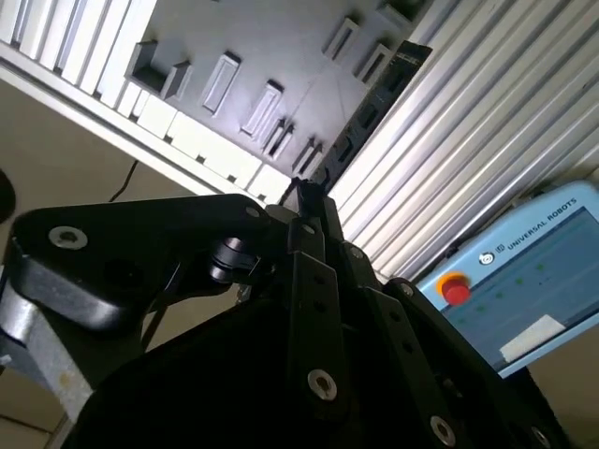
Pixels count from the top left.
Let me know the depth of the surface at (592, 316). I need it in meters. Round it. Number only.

0.47

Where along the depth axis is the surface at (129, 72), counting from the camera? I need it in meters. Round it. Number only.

0.32

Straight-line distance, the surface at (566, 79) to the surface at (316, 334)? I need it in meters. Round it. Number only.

0.42

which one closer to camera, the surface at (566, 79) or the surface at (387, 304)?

surface at (387, 304)

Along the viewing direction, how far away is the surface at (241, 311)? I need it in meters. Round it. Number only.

0.08

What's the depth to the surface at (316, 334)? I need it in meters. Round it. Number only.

0.07

